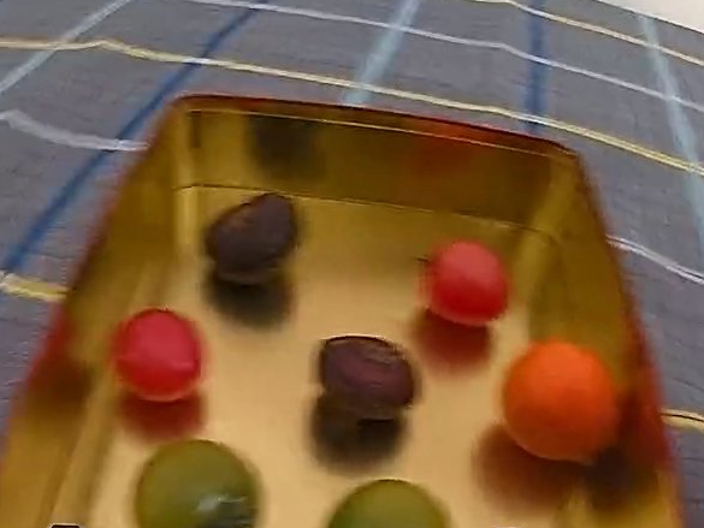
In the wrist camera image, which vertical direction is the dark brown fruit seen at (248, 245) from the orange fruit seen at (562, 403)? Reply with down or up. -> up
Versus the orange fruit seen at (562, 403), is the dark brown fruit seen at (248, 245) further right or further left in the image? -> left
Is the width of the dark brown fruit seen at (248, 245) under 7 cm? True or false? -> True.
